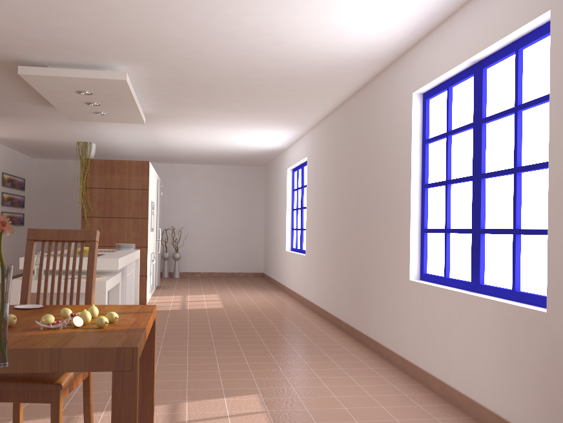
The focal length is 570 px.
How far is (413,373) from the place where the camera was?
423 centimetres

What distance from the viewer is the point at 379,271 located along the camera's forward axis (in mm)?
5079

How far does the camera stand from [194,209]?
12.7 metres

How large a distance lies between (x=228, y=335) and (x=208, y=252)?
23.3 ft

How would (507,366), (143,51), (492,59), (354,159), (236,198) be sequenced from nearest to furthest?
(507,366)
(492,59)
(143,51)
(354,159)
(236,198)

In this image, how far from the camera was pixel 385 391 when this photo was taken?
3839mm

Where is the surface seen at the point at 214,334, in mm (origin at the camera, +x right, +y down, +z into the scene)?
(-685, 1248, 5780)

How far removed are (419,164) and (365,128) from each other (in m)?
1.29

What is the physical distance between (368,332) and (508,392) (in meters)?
2.36

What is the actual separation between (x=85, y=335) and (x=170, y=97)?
4.84 meters

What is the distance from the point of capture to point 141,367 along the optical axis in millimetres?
2430

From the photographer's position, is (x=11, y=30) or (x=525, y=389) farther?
(x=11, y=30)

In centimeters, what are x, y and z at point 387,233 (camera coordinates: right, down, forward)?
(91, 18, 489)

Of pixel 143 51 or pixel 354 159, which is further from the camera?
pixel 354 159

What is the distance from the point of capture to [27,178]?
38.7 feet

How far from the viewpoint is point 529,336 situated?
2828 millimetres

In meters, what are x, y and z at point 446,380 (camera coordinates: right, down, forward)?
(1.07, 1.10, 3.71)

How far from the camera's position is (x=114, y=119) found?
6.86 metres

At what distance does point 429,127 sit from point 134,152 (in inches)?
304

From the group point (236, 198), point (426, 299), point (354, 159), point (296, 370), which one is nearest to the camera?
point (426, 299)

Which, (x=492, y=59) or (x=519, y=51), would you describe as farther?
(x=492, y=59)

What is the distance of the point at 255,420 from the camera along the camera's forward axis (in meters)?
3.21

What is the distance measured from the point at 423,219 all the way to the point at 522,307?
153 cm
